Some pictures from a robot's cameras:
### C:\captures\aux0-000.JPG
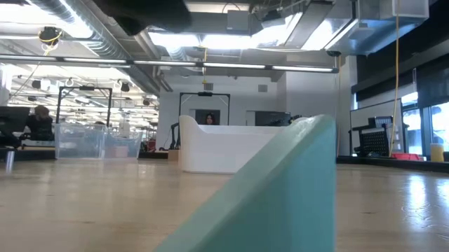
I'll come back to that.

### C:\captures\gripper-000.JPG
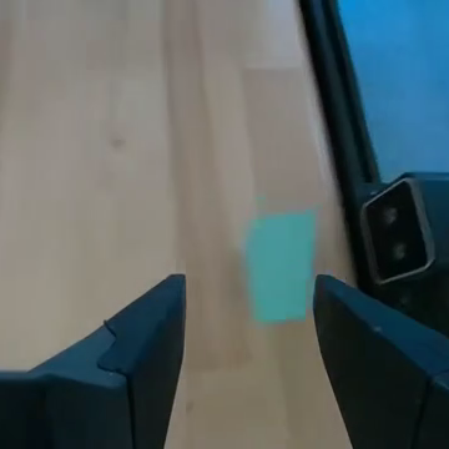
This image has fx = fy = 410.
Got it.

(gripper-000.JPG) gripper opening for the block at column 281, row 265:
1.6 inches
